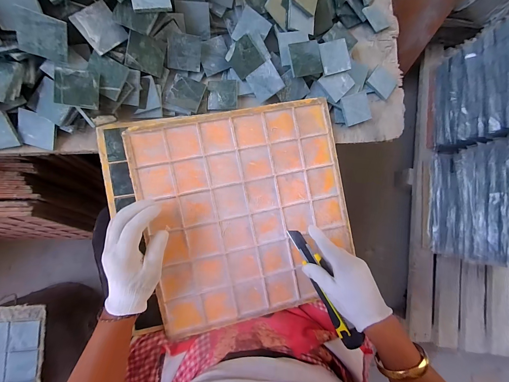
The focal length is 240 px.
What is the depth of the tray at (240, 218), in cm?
37.5
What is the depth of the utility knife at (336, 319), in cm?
35.0
